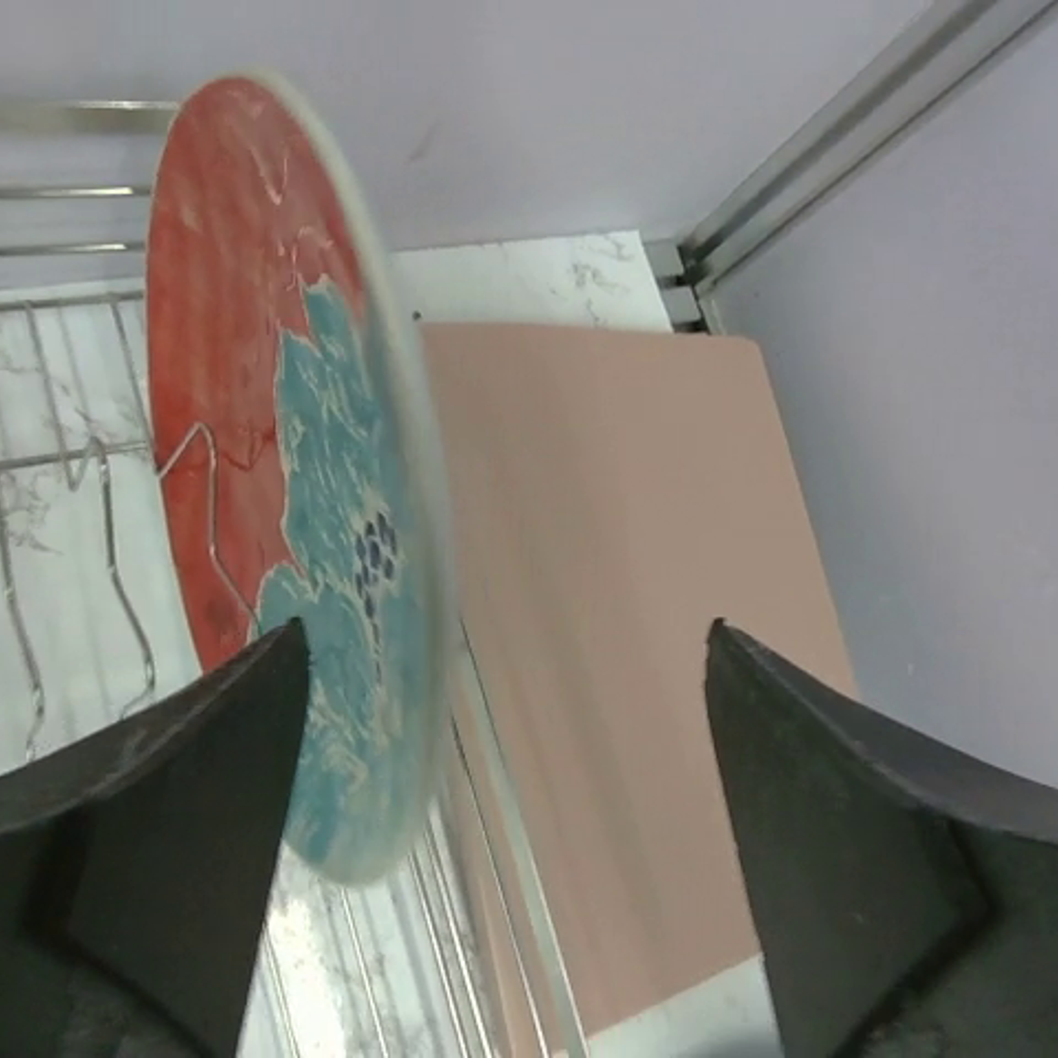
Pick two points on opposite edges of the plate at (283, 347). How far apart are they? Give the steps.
Real size ≈ 20.8 cm
Edge pixels: (234, 76), (371, 877)
Size in pixels = √((371 - 234)² + (877 - 76)²) = 813 px
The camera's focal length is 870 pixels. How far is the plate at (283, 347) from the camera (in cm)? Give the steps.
Distance = focal length × real size / size in pixels = 870 × 20.8 / 813 = 22.3 cm
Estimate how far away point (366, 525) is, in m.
0.22
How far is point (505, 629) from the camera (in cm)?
37.7
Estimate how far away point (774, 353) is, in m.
0.51
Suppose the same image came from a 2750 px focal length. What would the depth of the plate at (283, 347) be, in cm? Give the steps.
Distance = focal length × real size / size in pixels = 2750 × 20.8 / 813 = 70.4 cm
